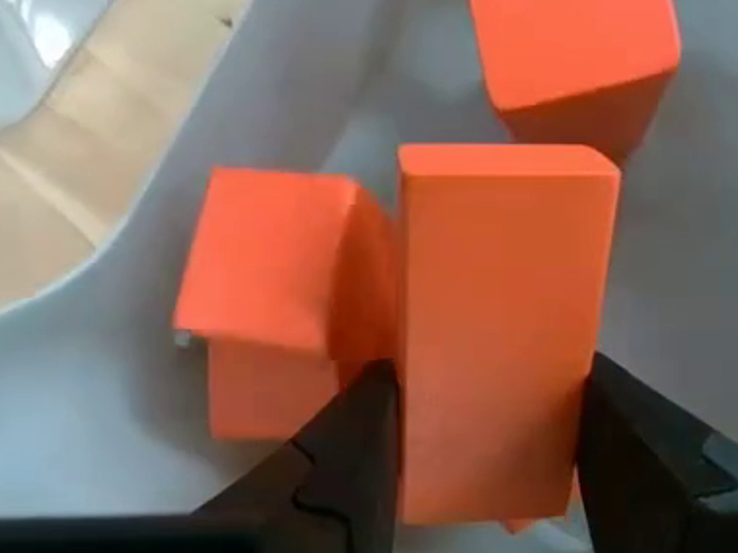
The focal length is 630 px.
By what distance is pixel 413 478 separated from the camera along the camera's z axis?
0.315ft

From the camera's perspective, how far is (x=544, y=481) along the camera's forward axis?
9.4 cm

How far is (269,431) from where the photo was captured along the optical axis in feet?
0.40

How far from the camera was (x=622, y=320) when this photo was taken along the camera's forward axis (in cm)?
14.9

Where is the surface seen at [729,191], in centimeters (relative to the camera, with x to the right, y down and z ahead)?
(8.6, -2.0, 14.3)

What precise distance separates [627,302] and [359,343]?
73 mm

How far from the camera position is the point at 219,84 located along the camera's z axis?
146 mm

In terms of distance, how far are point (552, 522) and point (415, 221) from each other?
10.7 cm

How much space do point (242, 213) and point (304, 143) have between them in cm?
5.9

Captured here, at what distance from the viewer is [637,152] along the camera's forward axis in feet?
0.49

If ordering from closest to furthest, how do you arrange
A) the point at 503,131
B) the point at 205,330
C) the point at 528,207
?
1. the point at 528,207
2. the point at 205,330
3. the point at 503,131

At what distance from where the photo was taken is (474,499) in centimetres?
9.7

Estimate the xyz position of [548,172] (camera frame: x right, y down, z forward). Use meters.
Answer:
(0.024, -0.014, 0.081)

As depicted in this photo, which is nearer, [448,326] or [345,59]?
[448,326]

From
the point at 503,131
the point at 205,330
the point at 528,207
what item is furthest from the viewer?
the point at 503,131

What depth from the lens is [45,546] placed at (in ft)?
0.12

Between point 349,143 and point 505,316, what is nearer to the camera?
point 505,316

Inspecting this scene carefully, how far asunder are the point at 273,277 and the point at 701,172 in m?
0.10

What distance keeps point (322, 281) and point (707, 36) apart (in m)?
0.11

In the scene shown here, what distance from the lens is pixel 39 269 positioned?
20.3cm

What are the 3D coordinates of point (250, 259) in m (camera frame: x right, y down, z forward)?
(-0.020, -0.003, 0.112)

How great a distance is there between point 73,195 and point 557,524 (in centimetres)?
17.0

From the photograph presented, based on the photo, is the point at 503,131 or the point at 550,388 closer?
the point at 550,388
